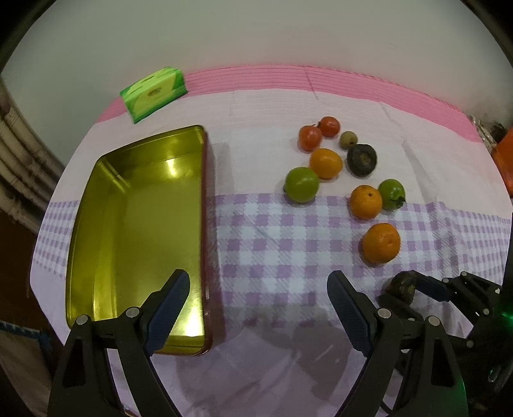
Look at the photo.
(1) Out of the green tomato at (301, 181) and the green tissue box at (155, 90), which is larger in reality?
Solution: green tissue box
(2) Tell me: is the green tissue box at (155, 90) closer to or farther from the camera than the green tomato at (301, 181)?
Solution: farther
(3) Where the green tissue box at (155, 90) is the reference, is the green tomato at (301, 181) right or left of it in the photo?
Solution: right
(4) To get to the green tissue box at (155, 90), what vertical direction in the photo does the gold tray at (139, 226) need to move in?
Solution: up
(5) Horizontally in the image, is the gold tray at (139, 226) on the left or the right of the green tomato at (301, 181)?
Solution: left
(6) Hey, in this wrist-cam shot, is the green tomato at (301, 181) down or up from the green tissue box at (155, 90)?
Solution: down
